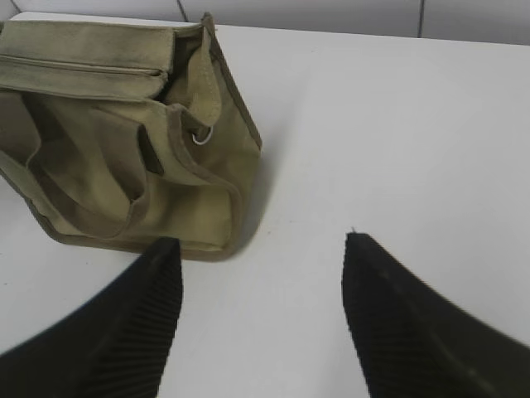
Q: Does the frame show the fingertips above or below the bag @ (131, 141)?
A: below
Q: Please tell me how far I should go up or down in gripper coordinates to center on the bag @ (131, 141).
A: down by 0.8 inches
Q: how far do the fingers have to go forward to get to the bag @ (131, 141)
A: 7.3 inches
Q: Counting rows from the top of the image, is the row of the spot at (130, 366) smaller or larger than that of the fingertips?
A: larger
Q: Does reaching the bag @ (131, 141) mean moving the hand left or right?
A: left
